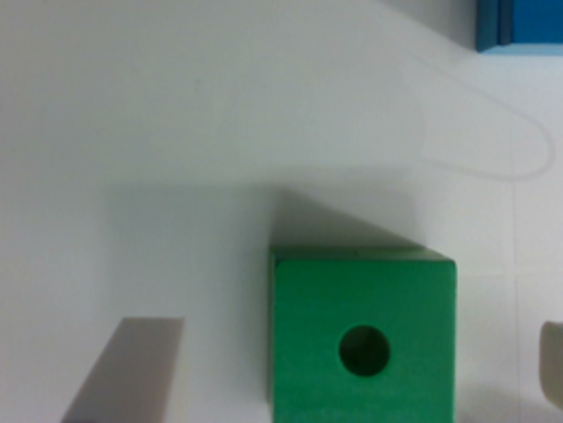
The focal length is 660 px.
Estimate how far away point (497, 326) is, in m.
0.247
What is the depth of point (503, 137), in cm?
24.6
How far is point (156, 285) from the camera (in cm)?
24.7
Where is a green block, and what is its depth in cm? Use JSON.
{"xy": [363, 331], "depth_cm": 24.0}
